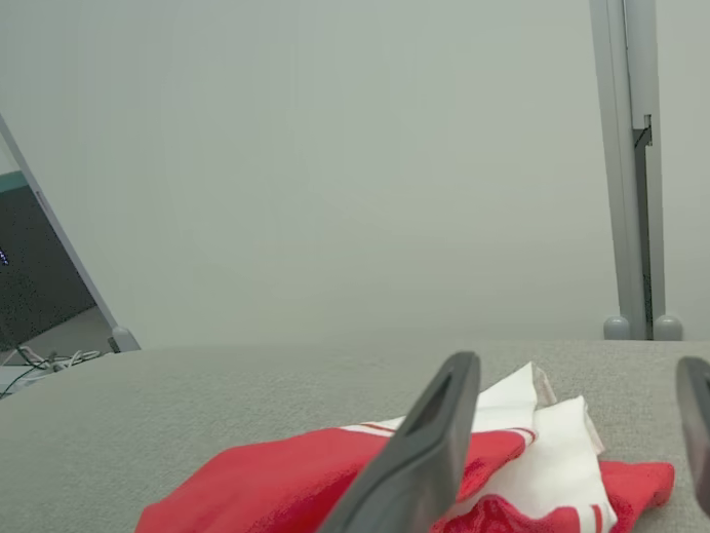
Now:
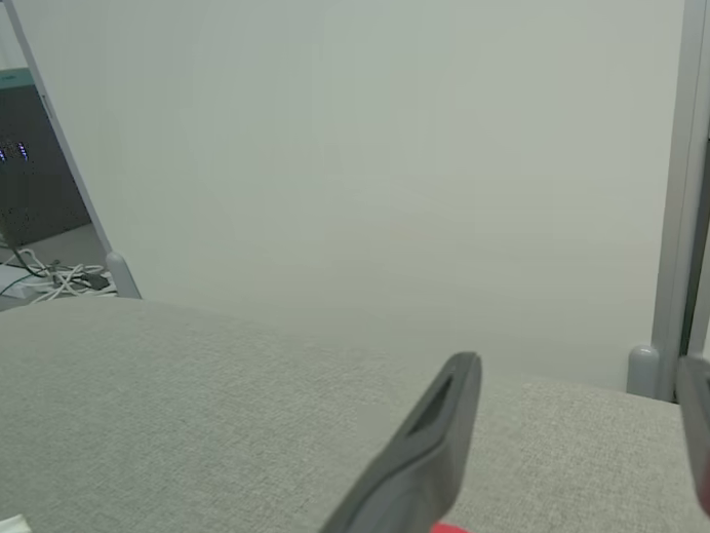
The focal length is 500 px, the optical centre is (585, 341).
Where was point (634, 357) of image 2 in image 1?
[608, 327]
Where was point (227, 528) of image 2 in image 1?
hidden
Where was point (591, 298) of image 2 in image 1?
[561, 283]
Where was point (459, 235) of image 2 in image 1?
[437, 249]
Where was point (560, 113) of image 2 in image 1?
[506, 128]
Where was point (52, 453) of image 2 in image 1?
[146, 446]
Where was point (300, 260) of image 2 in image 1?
[297, 299]
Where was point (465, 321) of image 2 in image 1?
[455, 326]
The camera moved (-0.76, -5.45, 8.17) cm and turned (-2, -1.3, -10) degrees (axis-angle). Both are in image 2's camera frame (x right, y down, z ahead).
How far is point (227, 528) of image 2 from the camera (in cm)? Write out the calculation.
Same point in image 1: hidden, so can't triangulate
Depth by eye ≈ 22.7 cm
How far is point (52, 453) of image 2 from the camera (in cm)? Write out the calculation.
Same point in image 1: (146, 446)
Lens distortion: too large to triangulate
Depth by eye ≈ 26.6 cm
